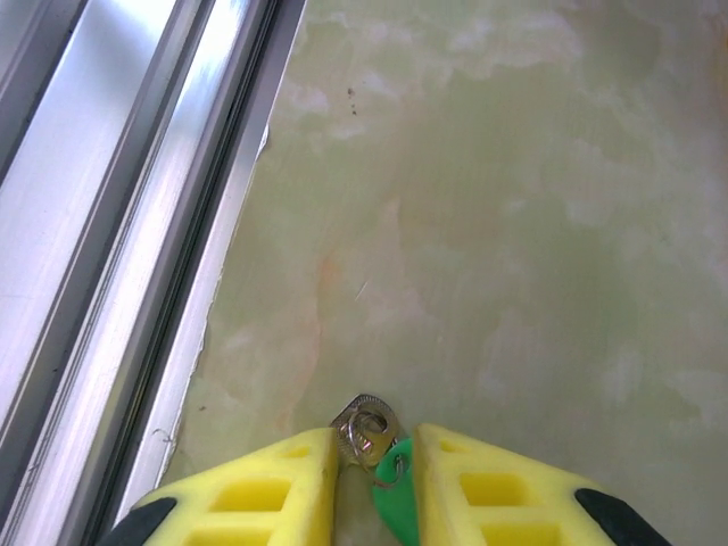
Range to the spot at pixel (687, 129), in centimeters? 14.3 cm
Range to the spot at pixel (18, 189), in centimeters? 10.4 cm
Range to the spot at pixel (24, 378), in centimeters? 9.6 cm
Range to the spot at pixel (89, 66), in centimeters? 11.2 cm
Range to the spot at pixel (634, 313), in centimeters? 12.5 cm
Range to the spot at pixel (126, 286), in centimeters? 10.4 cm
